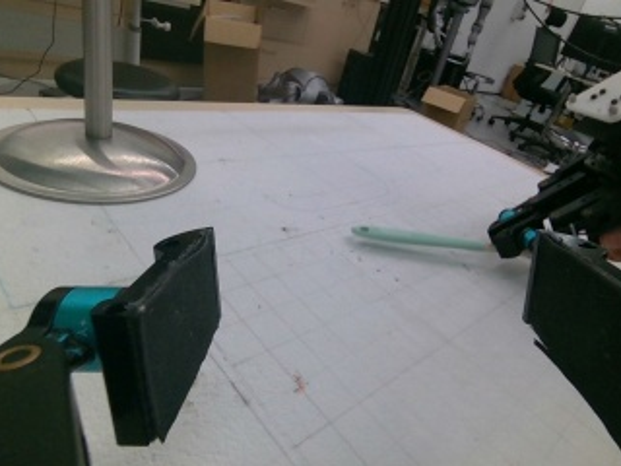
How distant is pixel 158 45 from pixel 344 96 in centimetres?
136.4

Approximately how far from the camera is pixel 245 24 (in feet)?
6.705

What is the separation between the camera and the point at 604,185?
0.308 meters

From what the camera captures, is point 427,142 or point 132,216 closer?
point 132,216

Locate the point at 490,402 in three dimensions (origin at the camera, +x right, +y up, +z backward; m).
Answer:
(0.094, -0.089, -0.215)

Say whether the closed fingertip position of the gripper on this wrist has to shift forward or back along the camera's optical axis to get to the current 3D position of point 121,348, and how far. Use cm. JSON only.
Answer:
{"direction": "back", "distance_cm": 4.9}

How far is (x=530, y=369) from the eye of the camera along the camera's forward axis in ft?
0.797

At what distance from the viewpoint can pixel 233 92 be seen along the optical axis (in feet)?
7.586

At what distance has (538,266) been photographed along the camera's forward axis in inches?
3.70

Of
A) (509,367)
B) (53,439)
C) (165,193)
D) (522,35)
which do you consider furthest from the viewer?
(522,35)

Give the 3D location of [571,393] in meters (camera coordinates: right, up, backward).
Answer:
(0.150, -0.092, -0.234)

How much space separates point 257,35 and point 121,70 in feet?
3.302

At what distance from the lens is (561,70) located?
3.300 m

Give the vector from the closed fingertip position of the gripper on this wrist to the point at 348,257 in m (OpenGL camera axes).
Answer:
(0.012, -0.010, -0.190)

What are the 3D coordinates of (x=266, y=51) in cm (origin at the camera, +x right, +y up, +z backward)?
(-28.4, 119.4, -278.2)

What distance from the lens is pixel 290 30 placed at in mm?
2815

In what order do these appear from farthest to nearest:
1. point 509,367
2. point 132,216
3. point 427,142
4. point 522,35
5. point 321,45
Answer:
point 522,35
point 321,45
point 427,142
point 132,216
point 509,367

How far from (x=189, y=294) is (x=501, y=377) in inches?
8.36

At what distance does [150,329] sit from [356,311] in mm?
197

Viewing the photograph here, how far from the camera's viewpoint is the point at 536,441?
200 millimetres

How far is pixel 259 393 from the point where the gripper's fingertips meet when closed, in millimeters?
108

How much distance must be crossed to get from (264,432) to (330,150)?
36.1 cm

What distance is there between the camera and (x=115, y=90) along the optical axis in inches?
43.70

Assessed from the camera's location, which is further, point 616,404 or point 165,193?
point 165,193

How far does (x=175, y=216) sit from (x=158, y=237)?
0.030m

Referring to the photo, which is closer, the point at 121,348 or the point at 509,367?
the point at 121,348

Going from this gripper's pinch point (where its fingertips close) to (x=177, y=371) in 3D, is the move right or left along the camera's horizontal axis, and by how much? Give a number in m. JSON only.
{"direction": "left", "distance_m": 0.039}
